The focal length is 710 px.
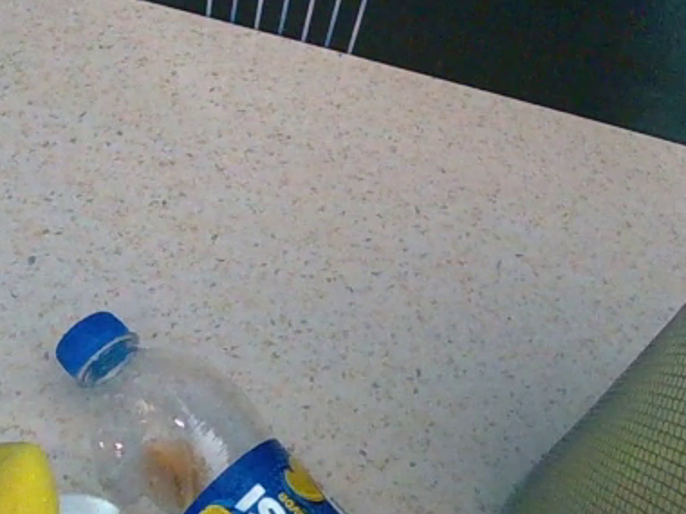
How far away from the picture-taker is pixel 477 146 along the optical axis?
20.09 inches

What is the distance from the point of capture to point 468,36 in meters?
0.522

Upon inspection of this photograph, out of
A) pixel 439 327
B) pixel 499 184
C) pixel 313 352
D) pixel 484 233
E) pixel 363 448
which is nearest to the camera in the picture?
pixel 363 448

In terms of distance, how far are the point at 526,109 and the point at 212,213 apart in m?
0.279

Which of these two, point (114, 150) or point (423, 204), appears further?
point (423, 204)

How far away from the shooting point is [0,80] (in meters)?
0.442

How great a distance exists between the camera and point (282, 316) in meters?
0.387

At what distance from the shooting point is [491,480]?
0.356 m

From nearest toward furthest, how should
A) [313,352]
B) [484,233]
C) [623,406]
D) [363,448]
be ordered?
1. [623,406]
2. [363,448]
3. [313,352]
4. [484,233]

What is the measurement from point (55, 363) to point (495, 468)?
0.222 meters

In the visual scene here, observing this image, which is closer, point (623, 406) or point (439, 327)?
point (623, 406)

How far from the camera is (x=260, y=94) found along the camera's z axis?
1.611 ft

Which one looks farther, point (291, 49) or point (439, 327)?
point (291, 49)

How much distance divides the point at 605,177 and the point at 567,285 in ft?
0.407

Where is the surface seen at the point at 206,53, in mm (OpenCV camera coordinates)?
(-97, -146, 503)

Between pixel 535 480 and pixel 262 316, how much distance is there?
0.162 metres

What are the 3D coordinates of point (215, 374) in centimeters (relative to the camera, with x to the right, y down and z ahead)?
(-5.4, 5.0, 30.5)

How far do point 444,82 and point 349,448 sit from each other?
317mm

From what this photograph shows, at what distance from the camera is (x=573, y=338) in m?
0.424

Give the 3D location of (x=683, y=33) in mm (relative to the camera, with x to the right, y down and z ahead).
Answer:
(254, -167, 500)

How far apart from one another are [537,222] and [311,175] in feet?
0.519

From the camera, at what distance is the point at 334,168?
0.463m

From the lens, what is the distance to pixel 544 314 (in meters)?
0.429
